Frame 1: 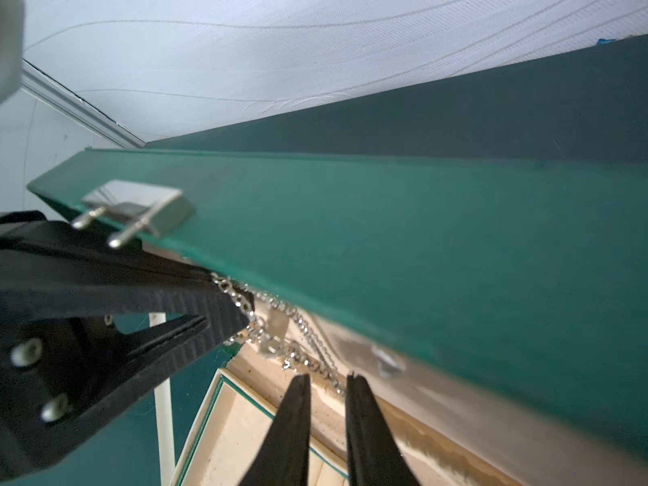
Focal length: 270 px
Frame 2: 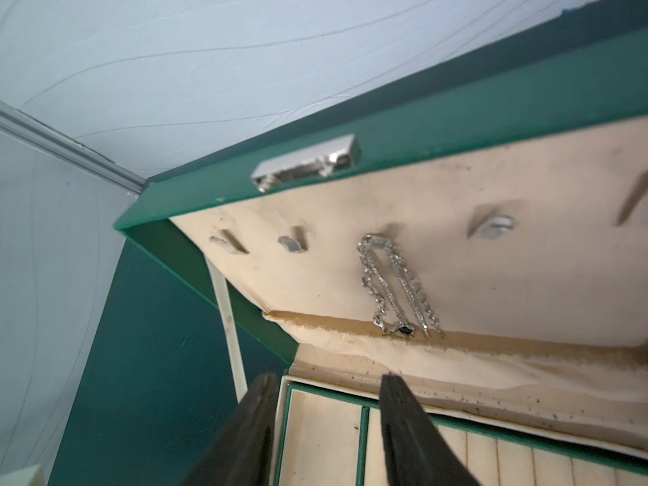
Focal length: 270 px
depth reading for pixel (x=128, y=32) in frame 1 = 33.9 centimeters
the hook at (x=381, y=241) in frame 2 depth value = 12.2 centimeters
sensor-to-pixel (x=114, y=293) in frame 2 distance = 50.6 centimeters
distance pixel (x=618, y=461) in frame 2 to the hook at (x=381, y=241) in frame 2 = 16.1 centimeters
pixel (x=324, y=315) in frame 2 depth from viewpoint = 19.1 centimeters
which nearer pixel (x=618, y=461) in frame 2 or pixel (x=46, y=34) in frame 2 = Pixel (x=618, y=461) in frame 2
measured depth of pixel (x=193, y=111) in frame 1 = 46.3 centimeters
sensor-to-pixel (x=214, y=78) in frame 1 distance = 38.4 centimeters
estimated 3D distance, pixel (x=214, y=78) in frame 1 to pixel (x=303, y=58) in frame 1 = 14.5 centimeters
